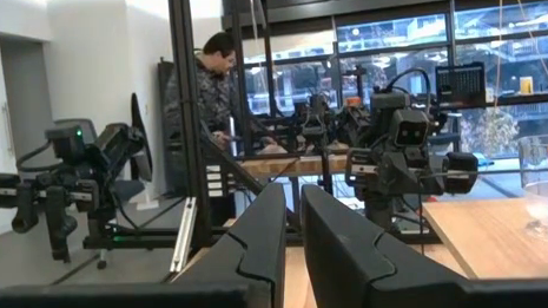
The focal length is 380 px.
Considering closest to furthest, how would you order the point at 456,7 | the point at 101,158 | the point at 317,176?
1. the point at 101,158
2. the point at 317,176
3. the point at 456,7

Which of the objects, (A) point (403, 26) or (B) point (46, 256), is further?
(A) point (403, 26)

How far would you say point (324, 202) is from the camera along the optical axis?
0.094 meters

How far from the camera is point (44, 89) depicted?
4.069 m

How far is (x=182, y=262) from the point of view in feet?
2.340

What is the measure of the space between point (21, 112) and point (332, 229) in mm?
4565

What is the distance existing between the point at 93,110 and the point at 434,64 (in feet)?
12.269

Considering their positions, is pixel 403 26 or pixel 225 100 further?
pixel 403 26

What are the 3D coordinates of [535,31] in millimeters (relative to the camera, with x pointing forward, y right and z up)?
(3978, 2725, 1277)

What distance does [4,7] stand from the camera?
359.5 centimetres

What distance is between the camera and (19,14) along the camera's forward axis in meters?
3.750

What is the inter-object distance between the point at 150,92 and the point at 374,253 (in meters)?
4.567

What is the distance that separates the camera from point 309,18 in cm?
433.7

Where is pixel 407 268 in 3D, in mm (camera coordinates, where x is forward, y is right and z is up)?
(65, 22, -19)

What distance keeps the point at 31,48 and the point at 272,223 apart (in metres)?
4.806

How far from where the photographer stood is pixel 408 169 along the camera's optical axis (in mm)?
550

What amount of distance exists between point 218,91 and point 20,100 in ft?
9.145

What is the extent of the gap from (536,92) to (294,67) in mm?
2546

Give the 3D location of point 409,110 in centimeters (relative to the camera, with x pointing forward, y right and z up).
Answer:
(57.4, 20.1, 6.5)

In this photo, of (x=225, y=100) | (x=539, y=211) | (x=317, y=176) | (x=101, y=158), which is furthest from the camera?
(x=225, y=100)

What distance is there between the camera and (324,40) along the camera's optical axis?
4.393 meters

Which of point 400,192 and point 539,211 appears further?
point 400,192

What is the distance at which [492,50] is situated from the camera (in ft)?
13.369
